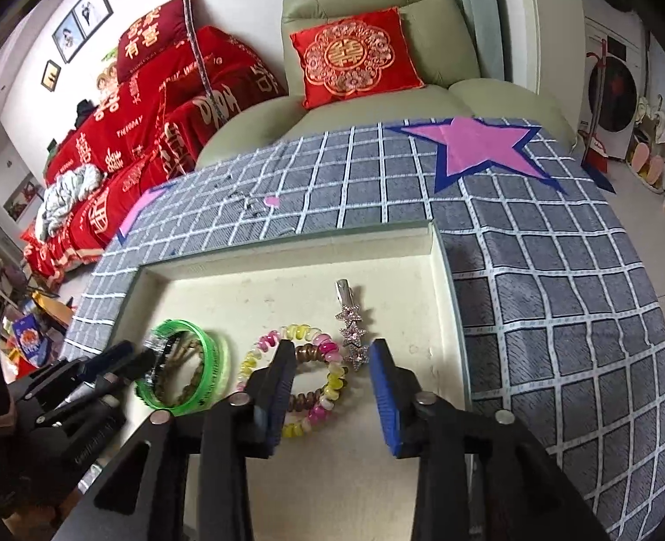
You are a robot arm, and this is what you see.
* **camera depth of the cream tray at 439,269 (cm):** 16.5
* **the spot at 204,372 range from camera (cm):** 16.6
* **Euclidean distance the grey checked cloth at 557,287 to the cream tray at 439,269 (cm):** 10.1
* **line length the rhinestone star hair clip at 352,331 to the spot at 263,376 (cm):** 8.0
